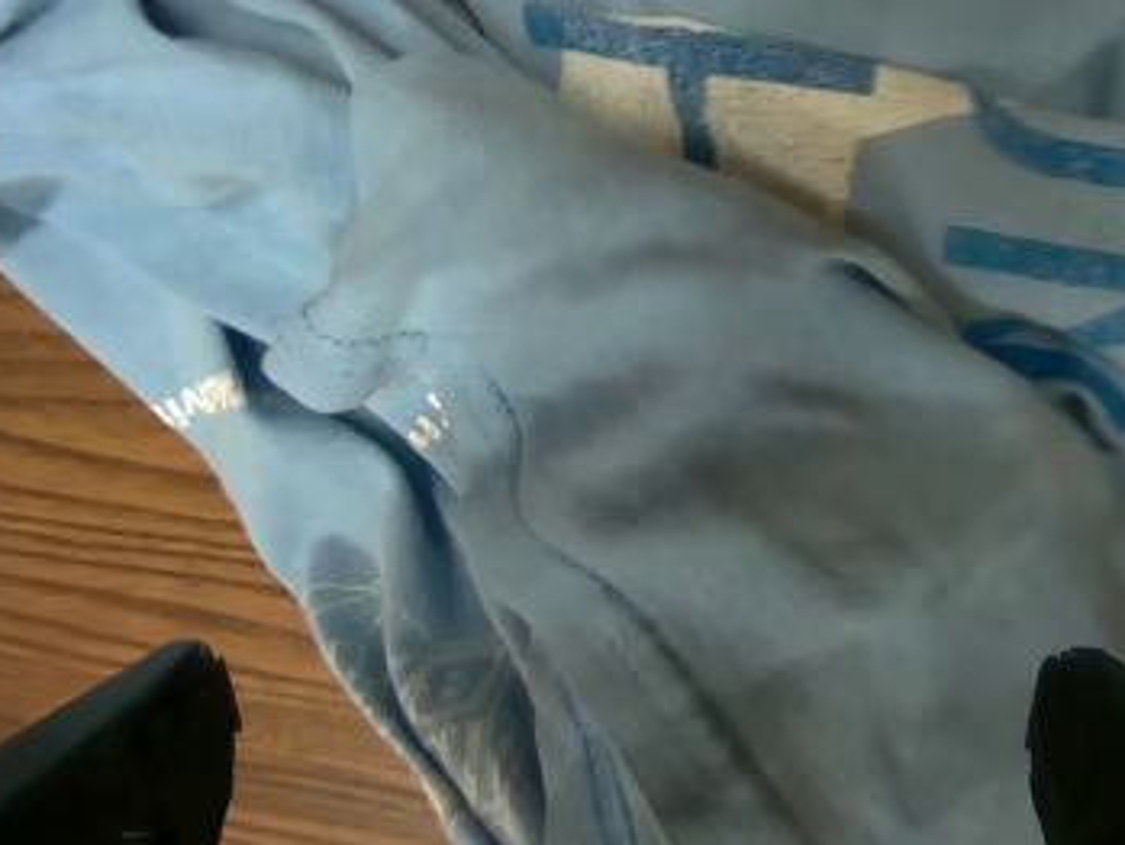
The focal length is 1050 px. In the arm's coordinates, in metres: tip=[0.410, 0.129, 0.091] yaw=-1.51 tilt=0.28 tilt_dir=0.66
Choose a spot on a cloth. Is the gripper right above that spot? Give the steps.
Cloth: pixel (697, 469)
Spot straight below the gripper: (683, 517)
Offset right in the image ≈ 0.001 m
Offset up in the image ≈ 0.006 m
Image right, in the arm's axes = (cos(yaw), sin(yaw)) = (cos(-1.51), sin(-1.51)) = (0.061, -0.998)
Image up, in the arm's axes = (-sin(yaw), cos(yaw)) = (0.998, 0.061)
Move = offset right × image right + offset up × image up = 0.001 × (0.061, -0.998) + 0.006 × (0.998, 0.061) = (0.006, -0.001) m
Goal = tip + move = (0.410, 0.129) + (0.006, -0.001) = (0.416, 0.128) m
Length of the move = √(0.006² + (-0.001)²) = 0.006 m
Lined up (within 0.02 m)? 0.006 < 0.02, so yes
